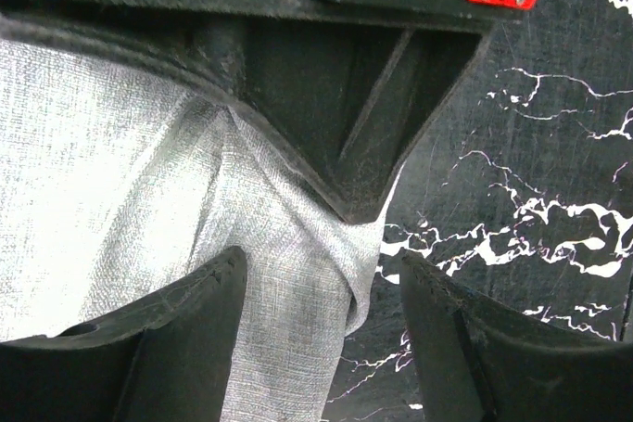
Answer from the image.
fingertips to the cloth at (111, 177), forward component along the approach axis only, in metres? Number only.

0.010

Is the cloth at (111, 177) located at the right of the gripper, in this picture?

nope

